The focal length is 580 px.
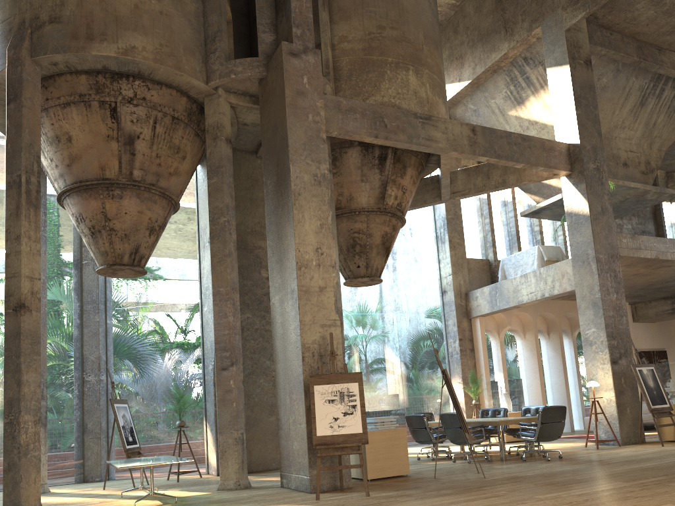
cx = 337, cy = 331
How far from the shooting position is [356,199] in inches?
442

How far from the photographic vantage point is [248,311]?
1135 centimetres

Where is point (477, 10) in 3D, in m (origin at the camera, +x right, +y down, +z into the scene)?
(3.61, -8.29, 14.95)

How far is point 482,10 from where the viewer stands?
582 inches

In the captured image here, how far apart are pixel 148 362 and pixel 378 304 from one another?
73.1 feet

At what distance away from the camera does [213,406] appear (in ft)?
36.6

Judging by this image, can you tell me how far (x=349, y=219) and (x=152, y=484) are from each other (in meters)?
6.19

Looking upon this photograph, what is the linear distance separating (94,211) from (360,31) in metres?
5.73

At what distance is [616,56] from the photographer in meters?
13.6

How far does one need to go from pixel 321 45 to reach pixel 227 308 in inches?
196

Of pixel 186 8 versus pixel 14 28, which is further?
pixel 186 8

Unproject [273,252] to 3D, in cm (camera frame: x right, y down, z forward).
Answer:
(-98, -121, 884)

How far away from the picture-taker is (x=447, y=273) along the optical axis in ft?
52.7

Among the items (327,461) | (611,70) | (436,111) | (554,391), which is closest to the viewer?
(327,461)

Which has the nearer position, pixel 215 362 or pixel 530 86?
pixel 215 362

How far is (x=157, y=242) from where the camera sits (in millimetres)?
10103

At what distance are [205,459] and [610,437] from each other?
29.9 metres

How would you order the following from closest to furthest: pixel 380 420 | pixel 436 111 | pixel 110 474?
pixel 436 111 → pixel 380 420 → pixel 110 474

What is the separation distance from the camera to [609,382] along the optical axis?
37.6 ft

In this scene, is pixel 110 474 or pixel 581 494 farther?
pixel 110 474

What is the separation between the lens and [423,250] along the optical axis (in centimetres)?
6176

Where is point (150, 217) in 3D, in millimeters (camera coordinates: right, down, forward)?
(-3116, -1905, 9660)

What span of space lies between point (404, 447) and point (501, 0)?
1161 cm
